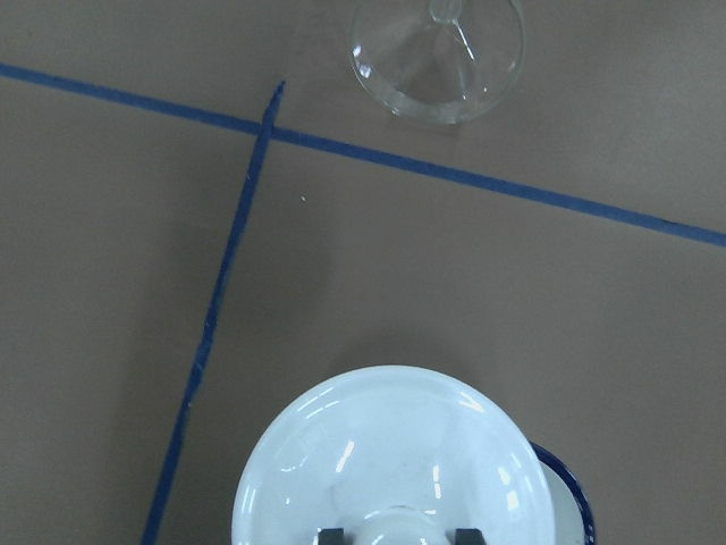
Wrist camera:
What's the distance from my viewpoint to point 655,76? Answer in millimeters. 385 millimetres
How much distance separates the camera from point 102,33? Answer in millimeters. 392 millimetres
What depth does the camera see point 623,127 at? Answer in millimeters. 382 millimetres
